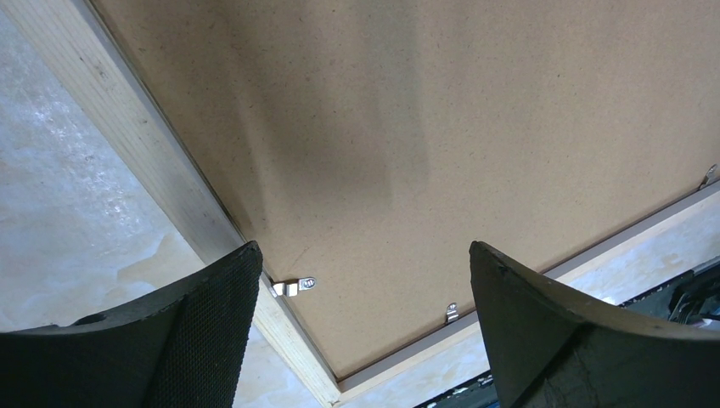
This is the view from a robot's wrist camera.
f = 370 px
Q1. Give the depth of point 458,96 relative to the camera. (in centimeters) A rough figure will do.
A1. 16 centimeters

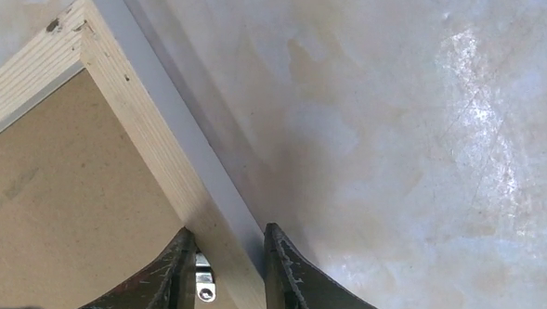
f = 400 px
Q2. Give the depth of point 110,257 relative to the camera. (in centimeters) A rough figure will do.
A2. 16 centimeters

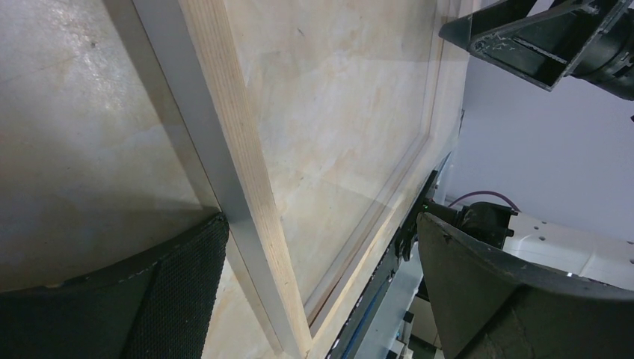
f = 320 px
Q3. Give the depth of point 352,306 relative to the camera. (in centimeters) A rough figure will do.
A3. 42 centimeters

